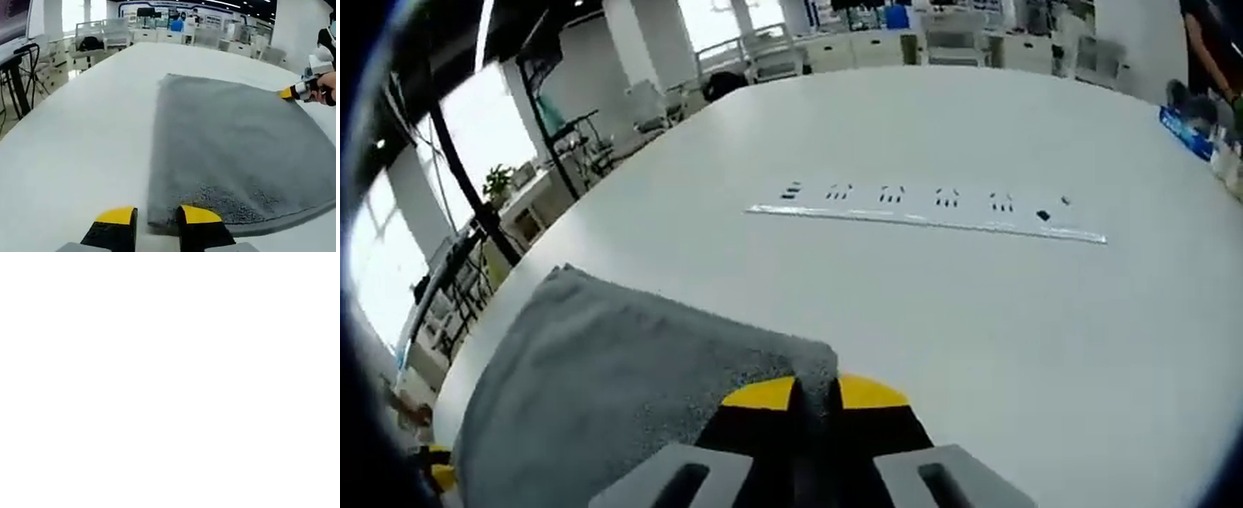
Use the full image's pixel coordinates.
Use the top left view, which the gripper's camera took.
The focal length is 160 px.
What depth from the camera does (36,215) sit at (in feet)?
0.308

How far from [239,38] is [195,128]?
3.627 metres

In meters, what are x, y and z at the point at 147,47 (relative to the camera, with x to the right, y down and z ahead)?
(-0.100, -0.399, 0.761)

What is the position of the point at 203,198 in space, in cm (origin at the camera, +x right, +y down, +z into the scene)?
(3.2, 6.3, 13.2)

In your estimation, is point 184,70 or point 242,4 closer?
point 184,70

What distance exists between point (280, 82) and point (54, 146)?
0.750 meters

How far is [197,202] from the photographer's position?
0.417 feet

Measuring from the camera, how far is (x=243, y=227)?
0.354 ft

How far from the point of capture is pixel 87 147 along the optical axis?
6.76 inches

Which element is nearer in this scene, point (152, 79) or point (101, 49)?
point (152, 79)

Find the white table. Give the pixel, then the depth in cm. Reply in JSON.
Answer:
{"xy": [54, 154], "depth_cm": 15.7}

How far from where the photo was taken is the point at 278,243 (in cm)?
9.1

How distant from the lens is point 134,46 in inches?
31.83

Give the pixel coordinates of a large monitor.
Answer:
[0,14]

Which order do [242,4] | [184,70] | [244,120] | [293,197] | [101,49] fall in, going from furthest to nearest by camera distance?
[242,4] → [101,49] → [184,70] → [244,120] → [293,197]

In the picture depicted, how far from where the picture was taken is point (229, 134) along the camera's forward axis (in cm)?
21.4

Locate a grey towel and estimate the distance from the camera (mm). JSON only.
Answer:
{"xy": [247, 146], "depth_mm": 196}

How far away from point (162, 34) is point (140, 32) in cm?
37.3

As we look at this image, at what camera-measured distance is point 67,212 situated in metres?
0.106

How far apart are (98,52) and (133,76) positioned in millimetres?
2241
